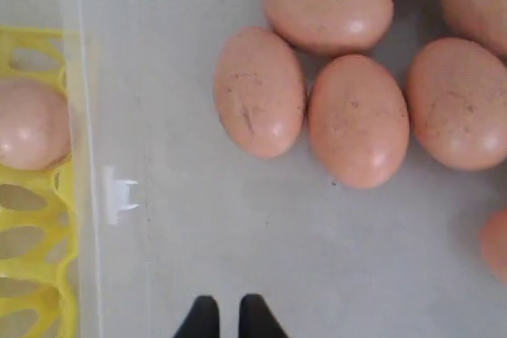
the brown egg seen at x=357, y=107 aperture needed (cm) = 4.1
